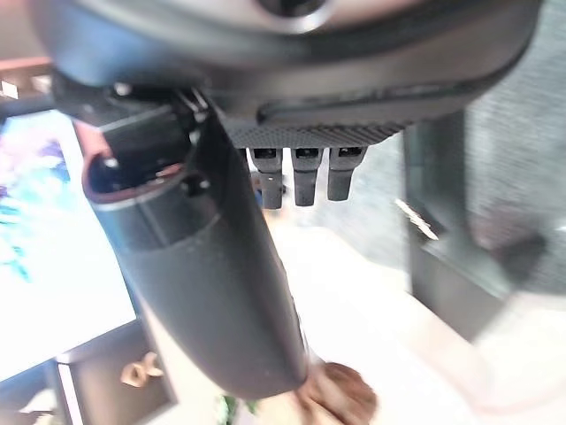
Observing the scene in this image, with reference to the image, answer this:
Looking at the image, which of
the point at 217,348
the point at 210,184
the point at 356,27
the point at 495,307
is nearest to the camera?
the point at 356,27

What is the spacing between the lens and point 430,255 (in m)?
0.35

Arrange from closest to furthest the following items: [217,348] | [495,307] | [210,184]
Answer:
[210,184] → [217,348] → [495,307]

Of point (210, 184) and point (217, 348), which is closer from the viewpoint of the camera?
point (210, 184)

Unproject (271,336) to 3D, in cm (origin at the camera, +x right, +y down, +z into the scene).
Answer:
(-0.3, 4.2, 9.6)

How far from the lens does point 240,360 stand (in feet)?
0.31

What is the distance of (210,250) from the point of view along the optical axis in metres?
0.07

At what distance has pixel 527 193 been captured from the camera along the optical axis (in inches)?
9.10

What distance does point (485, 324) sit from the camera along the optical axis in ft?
1.01

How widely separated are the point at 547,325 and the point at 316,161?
29.4 centimetres

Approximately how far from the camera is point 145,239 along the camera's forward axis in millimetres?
61

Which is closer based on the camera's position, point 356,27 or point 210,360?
point 356,27

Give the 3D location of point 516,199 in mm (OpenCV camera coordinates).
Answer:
(215, -20, 241)

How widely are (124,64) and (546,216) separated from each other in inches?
12.23

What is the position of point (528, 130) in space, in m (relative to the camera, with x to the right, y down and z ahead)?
(0.202, -0.074, 0.214)

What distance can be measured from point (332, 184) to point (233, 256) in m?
0.10

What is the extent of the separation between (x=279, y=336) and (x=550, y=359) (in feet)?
1.07

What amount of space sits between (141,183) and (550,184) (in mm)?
295

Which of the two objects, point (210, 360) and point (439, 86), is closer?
point (439, 86)

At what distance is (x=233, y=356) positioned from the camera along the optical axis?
0.09 meters

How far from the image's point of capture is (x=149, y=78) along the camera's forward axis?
0.160 feet

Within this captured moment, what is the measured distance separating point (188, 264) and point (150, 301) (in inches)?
0.81

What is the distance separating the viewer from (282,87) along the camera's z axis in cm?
5.1
